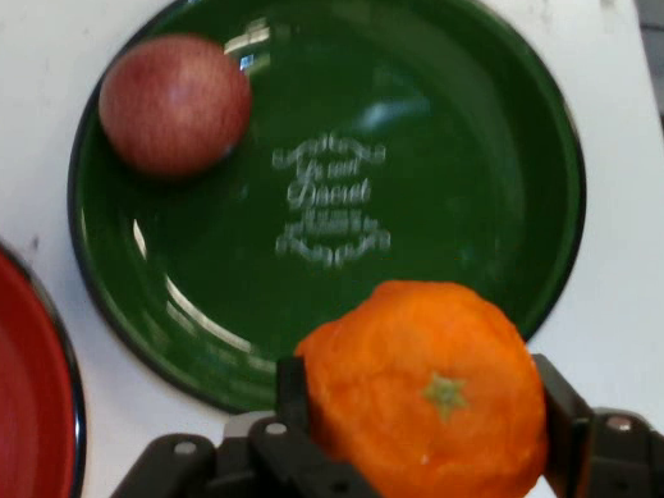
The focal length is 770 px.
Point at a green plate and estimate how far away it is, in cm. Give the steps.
Pixel: (407, 150)
Edges: (73, 237), (565, 104)
Apparent size = √((565 - 73)² + (237 - 104)²) = 510 px
Real size ≈ 22.5 cm
Distance from the camera = focal length × real size / apparent size = 770 × 22.5 / 510 = 34.0 cm
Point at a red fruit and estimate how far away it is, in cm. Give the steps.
Pixel: (174, 96)
Edges: (114, 147), (234, 63)
Apparent size = √((234 - 114)² + (147 - 63)²) = 146 px
Real size ≈ 6.4 cm
Distance from the camera = focal length × real size / apparent size = 770 × 6.4 / 146 = 33.8 cm
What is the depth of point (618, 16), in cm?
38.7
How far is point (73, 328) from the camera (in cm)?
36.4
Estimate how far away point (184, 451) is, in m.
0.131
